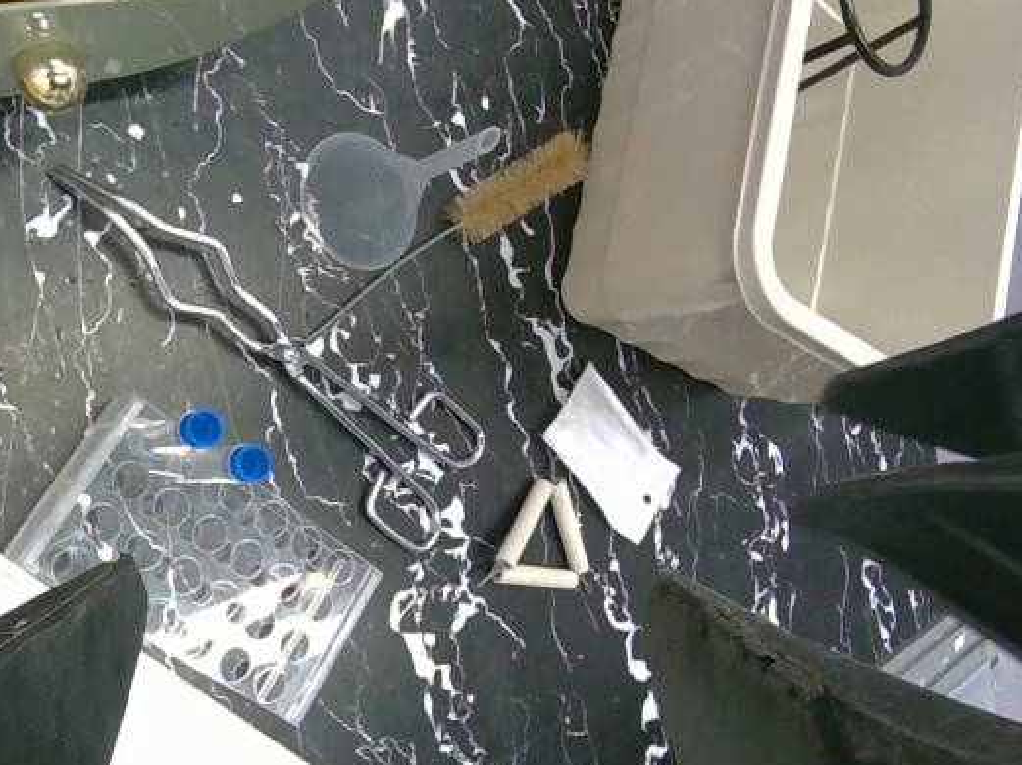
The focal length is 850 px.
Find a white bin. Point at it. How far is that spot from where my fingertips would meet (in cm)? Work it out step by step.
Where the fingertips would meet: at (387, 574), depth ~ 14.9 cm
White bin: at (793, 234), depth ~ 55.6 cm
Forward = object depth - fingertip depth = 55.6 - 14.9 = 40.7 cm
Right of the fingertips ~ 26.2 cm
Down from the fingertips ~ -17.5 cm
Straight-line distance = sqrt(forward**2 + right**2 + down**2) = sqrt(40.7**2 + 26.2**2 + (-17.5)**2) = 51.5 cm
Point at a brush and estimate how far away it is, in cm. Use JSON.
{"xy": [487, 208], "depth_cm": 42.3}
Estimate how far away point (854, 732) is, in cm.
8.0
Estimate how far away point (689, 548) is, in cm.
53.8
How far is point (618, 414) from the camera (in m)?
0.496
